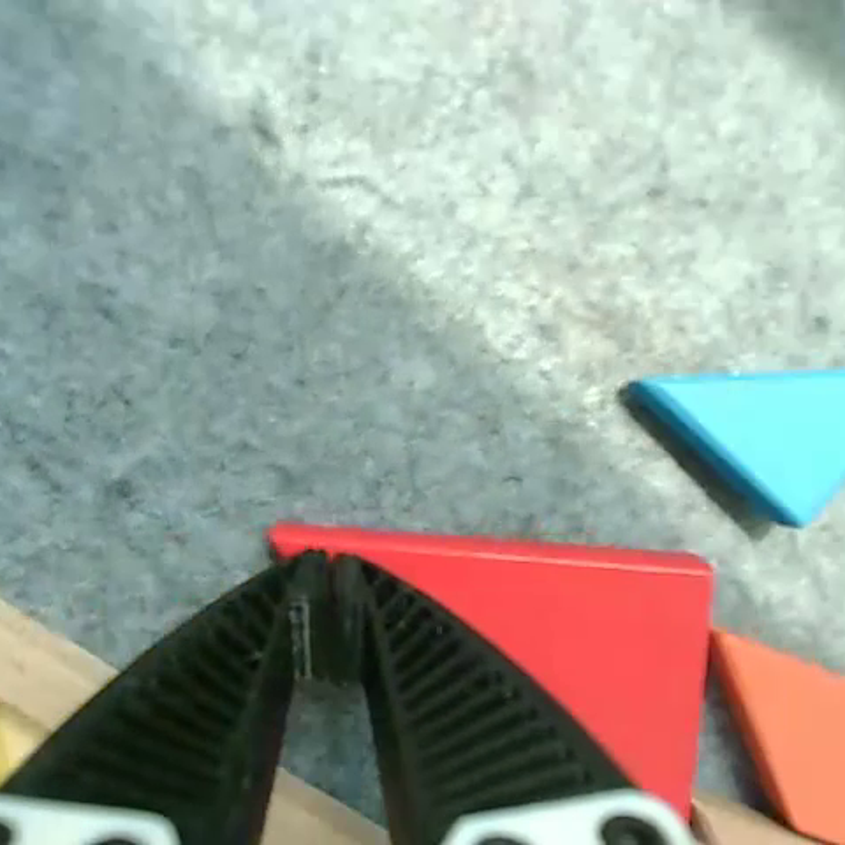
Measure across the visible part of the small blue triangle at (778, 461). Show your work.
True size ≈ 2.3 cm
Edges: (776, 374), (781, 522)
Size in the image = √((781 − 776)² + (522 − 374)²) = 148 px
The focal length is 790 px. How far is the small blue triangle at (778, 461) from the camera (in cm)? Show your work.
Distance from the camera = focal length × true size ÷ size in the image = 790 × 2.3 ÷ 148 = 12.3 cm
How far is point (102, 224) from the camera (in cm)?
12.6
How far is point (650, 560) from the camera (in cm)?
11.8
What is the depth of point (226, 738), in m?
0.09
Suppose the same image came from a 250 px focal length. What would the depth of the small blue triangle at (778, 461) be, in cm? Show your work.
Distance from the camera = focal length × true size ÷ size in the image = 250 × 2.3 ÷ 148 = 3.9 cm
